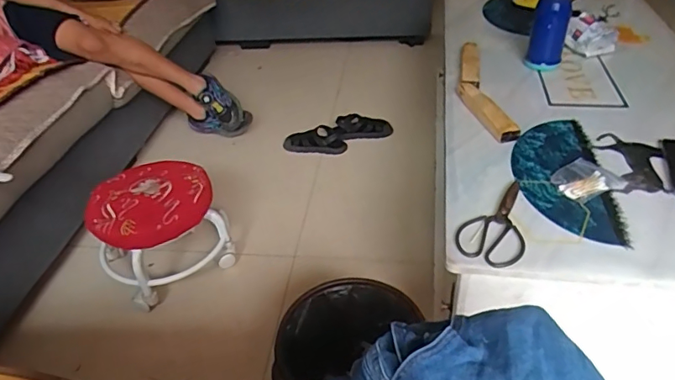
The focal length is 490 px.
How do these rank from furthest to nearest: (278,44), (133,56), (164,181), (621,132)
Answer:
1. (278,44)
2. (133,56)
3. (164,181)
4. (621,132)

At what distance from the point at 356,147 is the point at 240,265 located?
2.001 ft

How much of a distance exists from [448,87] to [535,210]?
461mm

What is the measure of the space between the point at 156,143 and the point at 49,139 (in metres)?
0.577

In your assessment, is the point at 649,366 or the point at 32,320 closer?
the point at 649,366

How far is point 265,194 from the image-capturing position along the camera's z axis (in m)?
1.532

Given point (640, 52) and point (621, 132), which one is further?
point (640, 52)

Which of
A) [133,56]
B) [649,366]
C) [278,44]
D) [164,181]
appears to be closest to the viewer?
[649,366]

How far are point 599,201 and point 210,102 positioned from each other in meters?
1.165

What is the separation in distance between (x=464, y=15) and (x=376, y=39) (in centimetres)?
86.3

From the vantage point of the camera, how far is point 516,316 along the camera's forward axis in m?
0.453

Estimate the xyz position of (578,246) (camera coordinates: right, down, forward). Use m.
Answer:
(0.360, 0.085, 0.730)

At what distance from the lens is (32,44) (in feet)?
4.518

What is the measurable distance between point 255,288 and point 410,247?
0.402m

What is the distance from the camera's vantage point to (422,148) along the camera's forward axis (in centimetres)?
154.9

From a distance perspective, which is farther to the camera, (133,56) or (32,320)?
(133,56)

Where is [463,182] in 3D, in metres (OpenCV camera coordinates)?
(0.226, -0.014, 0.879)

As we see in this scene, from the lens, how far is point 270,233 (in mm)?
1371

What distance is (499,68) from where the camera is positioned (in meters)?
1.235

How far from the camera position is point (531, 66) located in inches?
47.52

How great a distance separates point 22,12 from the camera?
4.538 feet

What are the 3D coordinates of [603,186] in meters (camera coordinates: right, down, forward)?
(0.449, -0.006, 0.824)

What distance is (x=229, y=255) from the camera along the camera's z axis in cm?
125.7
